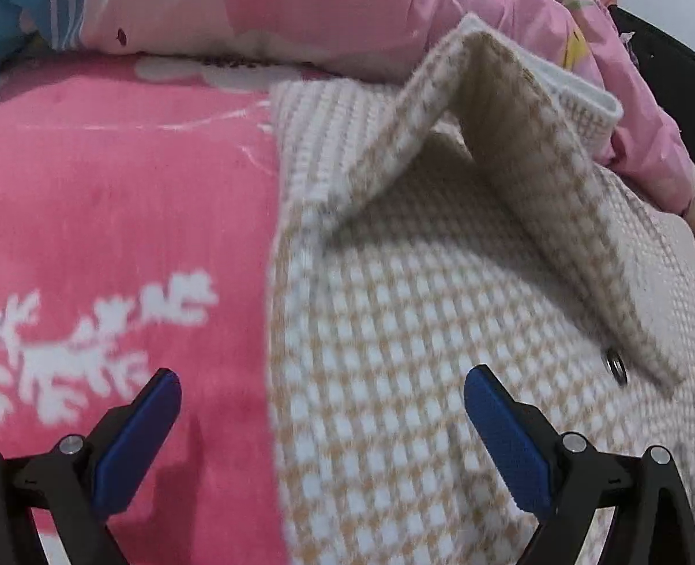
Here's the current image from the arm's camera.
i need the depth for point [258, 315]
It's about 6.2in away.

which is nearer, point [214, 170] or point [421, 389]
Point [421, 389] is in front.

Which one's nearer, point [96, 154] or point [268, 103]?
Point [96, 154] is closest.

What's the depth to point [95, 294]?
Around 5.5in.

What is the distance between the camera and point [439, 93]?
Somewhere near 5.7in.

